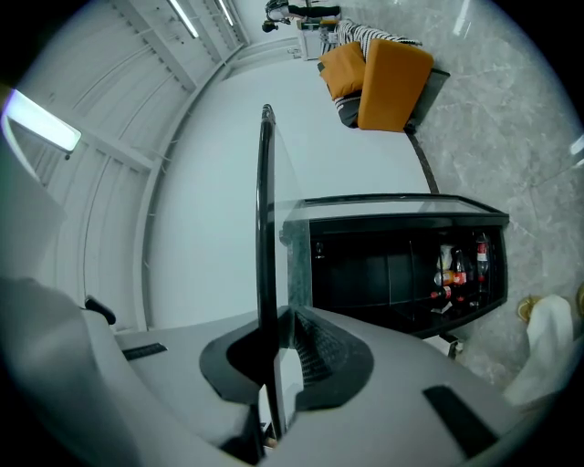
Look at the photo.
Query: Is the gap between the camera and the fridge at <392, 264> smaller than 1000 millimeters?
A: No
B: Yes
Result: B: Yes
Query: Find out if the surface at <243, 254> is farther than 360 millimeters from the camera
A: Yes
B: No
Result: A: Yes
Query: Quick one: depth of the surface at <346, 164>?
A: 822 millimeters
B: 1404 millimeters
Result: A: 822 millimeters
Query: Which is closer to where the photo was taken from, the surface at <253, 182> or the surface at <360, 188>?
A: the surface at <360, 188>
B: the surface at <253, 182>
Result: A: the surface at <360, 188>
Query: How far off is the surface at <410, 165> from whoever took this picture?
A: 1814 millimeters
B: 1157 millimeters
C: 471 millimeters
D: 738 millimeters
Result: D: 738 millimeters
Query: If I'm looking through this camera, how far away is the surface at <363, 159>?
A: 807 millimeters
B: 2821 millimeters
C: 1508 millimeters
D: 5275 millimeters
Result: A: 807 millimeters
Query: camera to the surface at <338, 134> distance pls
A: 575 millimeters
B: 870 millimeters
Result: B: 870 millimeters
